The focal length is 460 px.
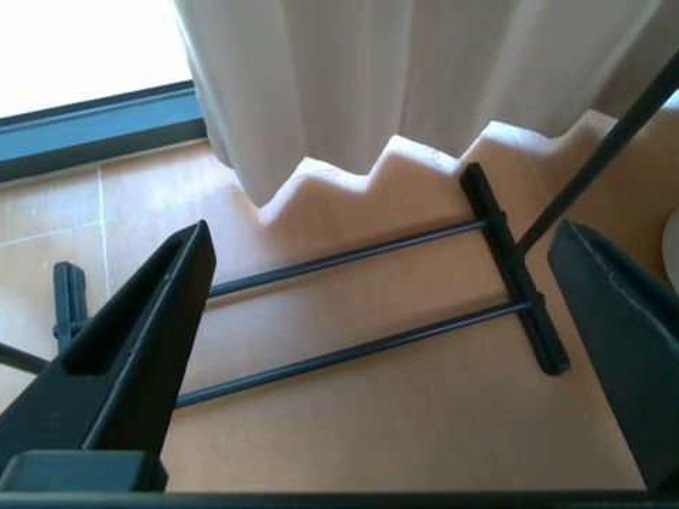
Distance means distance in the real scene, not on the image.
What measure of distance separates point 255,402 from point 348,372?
0.15 m

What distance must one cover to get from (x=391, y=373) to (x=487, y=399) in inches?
6.26

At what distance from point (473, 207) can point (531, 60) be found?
0.27 meters

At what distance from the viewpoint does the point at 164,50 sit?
837 mm

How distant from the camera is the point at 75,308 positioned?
77.1cm

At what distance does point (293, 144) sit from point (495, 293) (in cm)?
43.6

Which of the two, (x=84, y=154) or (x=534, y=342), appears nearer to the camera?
(x=534, y=342)

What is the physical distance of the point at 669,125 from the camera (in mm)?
978

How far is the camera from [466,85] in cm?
74.3

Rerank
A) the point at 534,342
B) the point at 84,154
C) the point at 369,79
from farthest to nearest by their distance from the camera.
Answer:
the point at 84,154
the point at 534,342
the point at 369,79

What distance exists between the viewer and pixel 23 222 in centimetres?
86.4

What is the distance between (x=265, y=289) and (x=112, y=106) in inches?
18.34

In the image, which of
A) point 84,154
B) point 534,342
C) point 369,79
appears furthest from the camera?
point 84,154

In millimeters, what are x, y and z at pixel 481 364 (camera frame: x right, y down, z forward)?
(236, 181, 763)

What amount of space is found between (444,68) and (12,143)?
2.586 ft

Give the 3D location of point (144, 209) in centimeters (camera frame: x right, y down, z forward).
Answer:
(-36.1, -8.3, 87.5)

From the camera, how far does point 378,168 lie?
0.92 meters

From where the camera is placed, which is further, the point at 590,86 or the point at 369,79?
the point at 590,86

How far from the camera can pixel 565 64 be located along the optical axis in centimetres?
76.9

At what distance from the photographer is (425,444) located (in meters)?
0.71

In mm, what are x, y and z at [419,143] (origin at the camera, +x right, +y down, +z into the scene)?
(155, -216, 898)

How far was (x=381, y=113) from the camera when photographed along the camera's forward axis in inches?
30.25

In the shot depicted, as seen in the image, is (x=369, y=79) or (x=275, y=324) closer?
(x=369, y=79)
